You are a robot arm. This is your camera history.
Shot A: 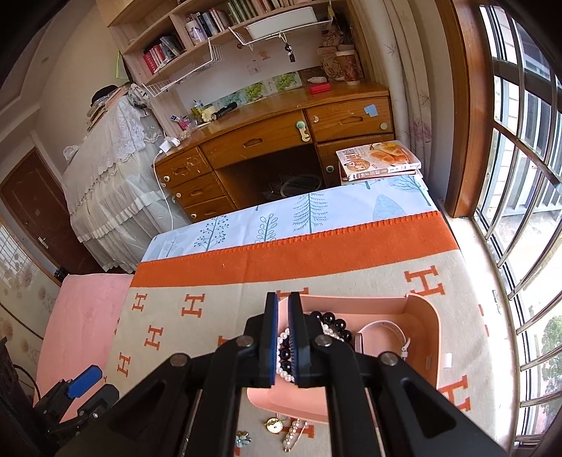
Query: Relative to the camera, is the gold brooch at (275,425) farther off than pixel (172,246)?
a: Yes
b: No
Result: b
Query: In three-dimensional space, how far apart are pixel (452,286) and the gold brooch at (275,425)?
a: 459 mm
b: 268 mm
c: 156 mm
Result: b
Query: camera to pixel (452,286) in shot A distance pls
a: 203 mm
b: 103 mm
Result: a
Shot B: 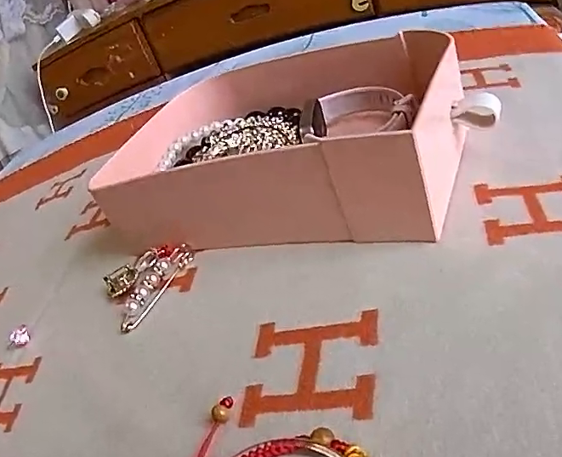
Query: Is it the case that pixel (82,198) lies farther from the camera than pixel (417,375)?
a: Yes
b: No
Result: a
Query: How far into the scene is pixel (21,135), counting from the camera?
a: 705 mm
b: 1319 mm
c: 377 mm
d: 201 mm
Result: b
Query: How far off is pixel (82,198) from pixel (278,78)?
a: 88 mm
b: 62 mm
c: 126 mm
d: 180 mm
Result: d
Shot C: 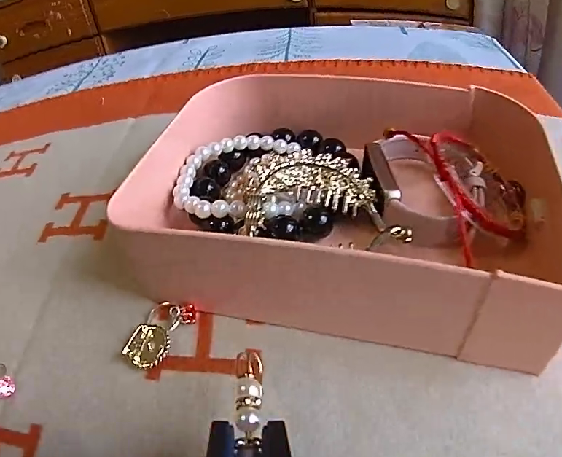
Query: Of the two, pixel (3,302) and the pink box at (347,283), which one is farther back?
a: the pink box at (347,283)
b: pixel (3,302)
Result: b
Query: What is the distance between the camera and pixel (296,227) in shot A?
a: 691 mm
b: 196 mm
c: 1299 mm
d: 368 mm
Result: d
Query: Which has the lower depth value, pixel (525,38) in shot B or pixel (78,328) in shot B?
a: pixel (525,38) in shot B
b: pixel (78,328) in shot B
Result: b
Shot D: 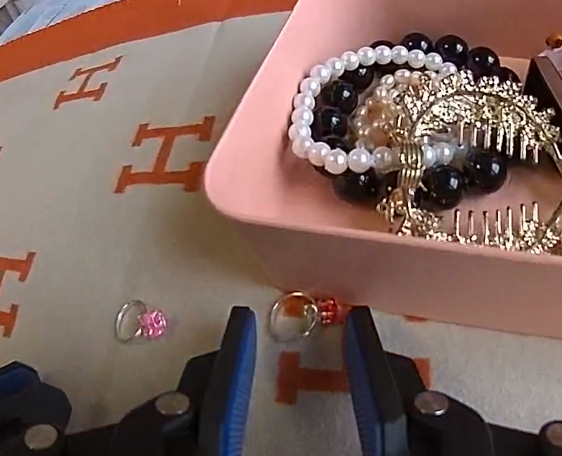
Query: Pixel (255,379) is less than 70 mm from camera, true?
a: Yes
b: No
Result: b
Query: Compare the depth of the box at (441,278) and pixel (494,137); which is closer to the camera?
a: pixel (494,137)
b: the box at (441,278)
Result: b
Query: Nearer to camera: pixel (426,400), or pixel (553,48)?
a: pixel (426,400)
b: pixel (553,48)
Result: a
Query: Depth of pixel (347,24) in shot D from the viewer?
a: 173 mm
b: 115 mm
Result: a
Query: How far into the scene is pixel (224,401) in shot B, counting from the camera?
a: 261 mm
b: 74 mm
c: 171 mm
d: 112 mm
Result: c
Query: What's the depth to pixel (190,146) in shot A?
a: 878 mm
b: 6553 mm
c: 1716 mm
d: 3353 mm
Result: a
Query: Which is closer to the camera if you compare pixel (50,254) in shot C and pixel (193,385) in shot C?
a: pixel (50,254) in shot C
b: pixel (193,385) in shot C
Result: b
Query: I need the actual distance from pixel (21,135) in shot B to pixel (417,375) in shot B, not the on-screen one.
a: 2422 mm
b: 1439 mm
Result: b
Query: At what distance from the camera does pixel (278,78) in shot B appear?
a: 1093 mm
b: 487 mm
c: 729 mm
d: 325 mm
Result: d
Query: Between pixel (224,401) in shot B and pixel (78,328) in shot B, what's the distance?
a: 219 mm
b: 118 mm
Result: b
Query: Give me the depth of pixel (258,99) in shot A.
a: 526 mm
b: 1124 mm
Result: b
